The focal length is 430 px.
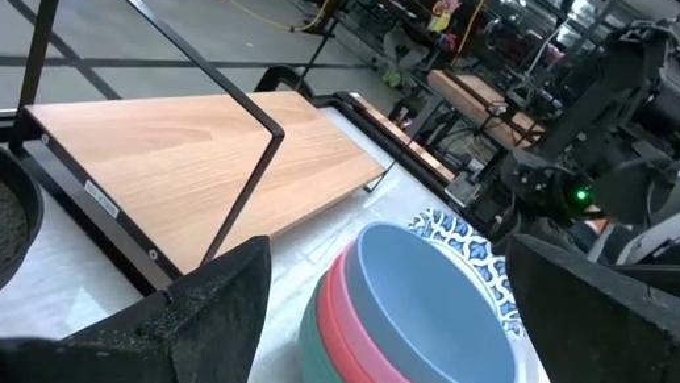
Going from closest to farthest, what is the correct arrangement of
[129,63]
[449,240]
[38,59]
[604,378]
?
[604,378]
[38,59]
[449,240]
[129,63]

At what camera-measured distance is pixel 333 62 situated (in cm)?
286.0

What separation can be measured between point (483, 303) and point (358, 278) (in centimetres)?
13.5

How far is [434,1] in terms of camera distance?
284.5 cm

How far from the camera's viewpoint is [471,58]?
126.28 inches

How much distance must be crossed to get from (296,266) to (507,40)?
3.277m

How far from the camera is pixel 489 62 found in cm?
322.4

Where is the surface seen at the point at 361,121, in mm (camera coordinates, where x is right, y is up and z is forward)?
(40, 129, 787)

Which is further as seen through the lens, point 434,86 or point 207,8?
point 207,8

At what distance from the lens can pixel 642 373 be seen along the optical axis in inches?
2.51

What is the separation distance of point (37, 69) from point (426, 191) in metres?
0.591

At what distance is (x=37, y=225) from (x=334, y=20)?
9.765ft

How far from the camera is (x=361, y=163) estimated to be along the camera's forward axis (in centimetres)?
58.0

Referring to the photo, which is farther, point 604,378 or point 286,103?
point 286,103

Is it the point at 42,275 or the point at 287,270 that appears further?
the point at 287,270

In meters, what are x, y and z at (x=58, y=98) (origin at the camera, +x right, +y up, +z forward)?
(-0.865, 0.288, 1.316)

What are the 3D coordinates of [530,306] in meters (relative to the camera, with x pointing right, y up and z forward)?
(0.043, -0.026, 0.095)

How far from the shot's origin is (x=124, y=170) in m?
0.321

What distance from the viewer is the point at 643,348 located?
0.207 ft

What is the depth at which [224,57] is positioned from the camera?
208.0 centimetres

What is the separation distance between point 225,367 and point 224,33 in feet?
8.103

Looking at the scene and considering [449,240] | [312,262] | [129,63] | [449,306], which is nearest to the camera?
[449,306]
